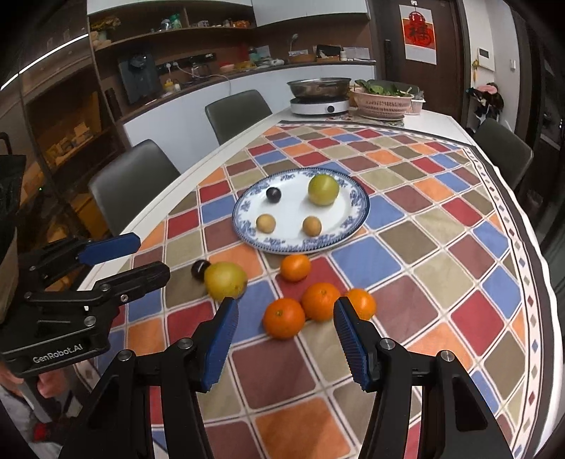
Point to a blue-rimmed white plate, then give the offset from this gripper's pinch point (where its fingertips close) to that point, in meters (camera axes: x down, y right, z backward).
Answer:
[356, 208], offset (-0.087, 0.103, -0.178)

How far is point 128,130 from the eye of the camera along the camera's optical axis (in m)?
0.699

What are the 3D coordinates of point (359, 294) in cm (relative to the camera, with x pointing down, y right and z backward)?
(4.9, 7.1, -19.8)

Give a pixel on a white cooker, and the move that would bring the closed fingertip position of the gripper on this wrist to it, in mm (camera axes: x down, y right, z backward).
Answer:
[319, 103], offset (-545, 123, -543)

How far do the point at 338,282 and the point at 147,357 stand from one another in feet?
0.692

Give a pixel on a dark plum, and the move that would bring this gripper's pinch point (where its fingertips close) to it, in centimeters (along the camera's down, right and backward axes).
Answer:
(273, 195), offset (-11.6, -2.2, -22.3)

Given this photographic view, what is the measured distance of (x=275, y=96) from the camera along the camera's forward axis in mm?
1606

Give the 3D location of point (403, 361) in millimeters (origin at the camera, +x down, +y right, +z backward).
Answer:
(43, 43, -63)

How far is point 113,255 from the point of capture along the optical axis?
0.139 m

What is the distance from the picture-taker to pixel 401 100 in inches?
20.95

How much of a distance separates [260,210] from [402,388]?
32.7 centimetres

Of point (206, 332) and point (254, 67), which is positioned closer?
point (206, 332)

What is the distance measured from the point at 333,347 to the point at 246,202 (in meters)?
0.269

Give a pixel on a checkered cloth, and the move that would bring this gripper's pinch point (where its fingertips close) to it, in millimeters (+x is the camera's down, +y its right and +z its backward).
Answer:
[441, 246], offset (-31, 215, -117)

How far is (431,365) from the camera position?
6.3 cm

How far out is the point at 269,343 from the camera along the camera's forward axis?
0.205 metres

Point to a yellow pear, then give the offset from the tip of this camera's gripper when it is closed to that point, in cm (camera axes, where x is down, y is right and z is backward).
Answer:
(226, 281), offset (0.3, -6.3, -9.0)

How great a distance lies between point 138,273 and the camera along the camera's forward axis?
111 millimetres

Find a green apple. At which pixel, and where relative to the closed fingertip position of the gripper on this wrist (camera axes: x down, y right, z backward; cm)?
(323, 189), offset (-11.4, 5.4, -17.8)

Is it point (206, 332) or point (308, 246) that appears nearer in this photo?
point (206, 332)

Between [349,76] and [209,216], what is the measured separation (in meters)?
1.832

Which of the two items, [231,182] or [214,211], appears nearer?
[214,211]

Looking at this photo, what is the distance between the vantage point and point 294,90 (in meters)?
0.715
